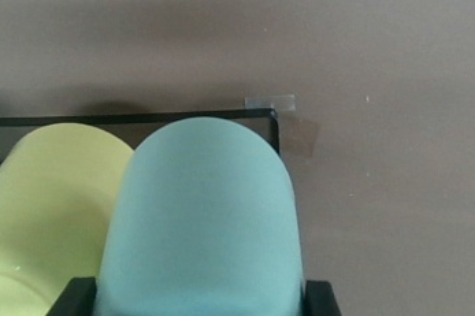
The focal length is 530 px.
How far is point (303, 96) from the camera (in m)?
0.322
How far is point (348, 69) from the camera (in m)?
0.316
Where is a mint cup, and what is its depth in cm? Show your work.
Location: (199, 263)
Endpoints: (97, 279), (303, 279)
Apparent size = 303 - 97 = 206 px
True size: about 5.8 cm
Distance from the camera = focal length * true size / apparent size = 530 * 5.8 / 206 = 14.9 cm
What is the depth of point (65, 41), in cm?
31.6
